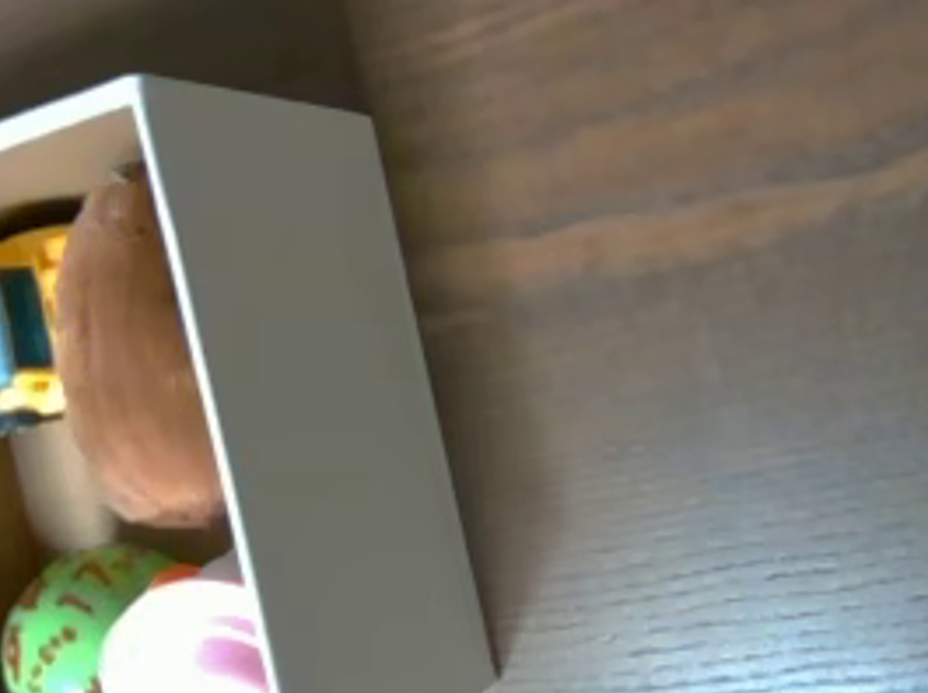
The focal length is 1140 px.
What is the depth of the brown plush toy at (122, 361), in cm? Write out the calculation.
Real span ≈ 8.9 cm
Edge pixels: (85, 202), (161, 522)
Span in the image = √((161 − 85)² + (522 − 202)²) = 329 px
Distance = focal length × real span / span in the image = 1140 × 8.9 / 329 = 30.8 cm
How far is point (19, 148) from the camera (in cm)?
29.3
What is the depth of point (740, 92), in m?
0.32
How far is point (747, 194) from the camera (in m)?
0.32
